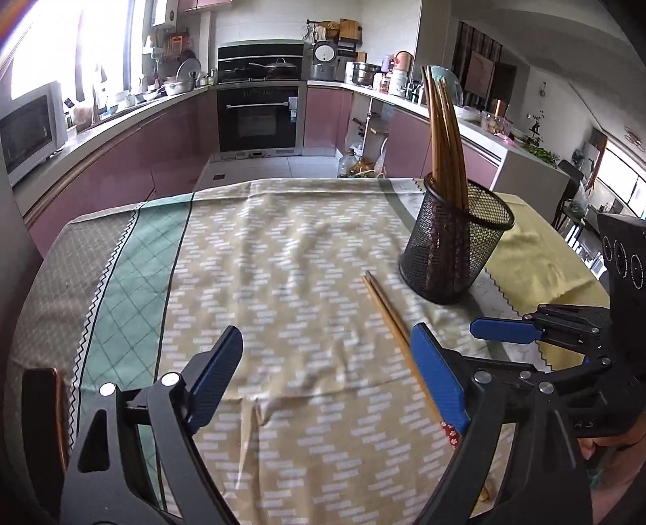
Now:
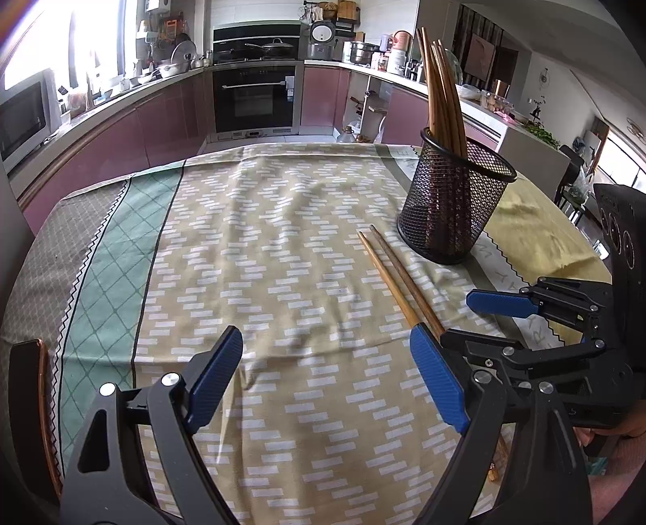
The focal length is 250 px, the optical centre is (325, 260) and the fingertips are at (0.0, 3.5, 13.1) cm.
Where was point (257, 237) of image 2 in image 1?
[267, 281]
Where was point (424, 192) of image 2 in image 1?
[426, 232]
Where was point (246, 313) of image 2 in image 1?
[260, 356]
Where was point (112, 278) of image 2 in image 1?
[127, 314]
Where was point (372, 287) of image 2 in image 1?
[374, 330]
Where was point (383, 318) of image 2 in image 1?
[385, 360]
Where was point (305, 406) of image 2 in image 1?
[315, 439]
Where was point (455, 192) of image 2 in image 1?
[455, 238]
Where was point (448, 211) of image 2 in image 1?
[448, 256]
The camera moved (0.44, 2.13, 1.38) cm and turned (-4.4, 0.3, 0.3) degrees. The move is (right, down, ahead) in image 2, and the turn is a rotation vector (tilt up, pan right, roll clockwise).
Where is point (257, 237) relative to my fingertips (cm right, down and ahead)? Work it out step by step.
Same point in image 1: (267, 281)
Lens distortion: small
Corrected for the turn = (267, 281) rotated by (4.4, -0.3, -0.3) degrees = (266, 262)
Disparity in y = 262 - 237 = 25 px
Pixels from centre = 262 - 260 = 2 px
Depth = (focal length · move down - pixels from centre · move ahead) / disparity = (250 · 2.13 - 2 · 1.38) / 25 = (532.5 - 2.76) / 25 = 529.74 / 25 = 21.2 cm
Right of the camera = (x - centre x) · depth / focal length = (257 - 325) · 21.2 / 250 = -5.8 cm
Down from the camera = (y - centre y) · depth / focal length = (237 - 260) · 21.2 / 250 = -2.0 cm
Offset = (right, down, depth) - fingertips = (-5.8, -2.0, 21.2) - (0.0, 3.5, 13.1) = (-5.8, -5.5, 8.1) cm
Would the fingertips close on that exact spot? no
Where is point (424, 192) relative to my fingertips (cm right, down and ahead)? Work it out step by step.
Same point in image 1: (426, 232)
Lens distortion: too large to triangulate
Depth ≈ 18.5 cm
Right of the camera ≈ 8.0 cm
Down from the camera ≈ -5.5 cm
Offset = (right, down, depth) - fingertips = (8.0, -5.5, 18.5) - (0.0, 3.5, 13.1) = (8.0, -9.0, 5.4) cm
Would the fingertips close on that exact spot? no
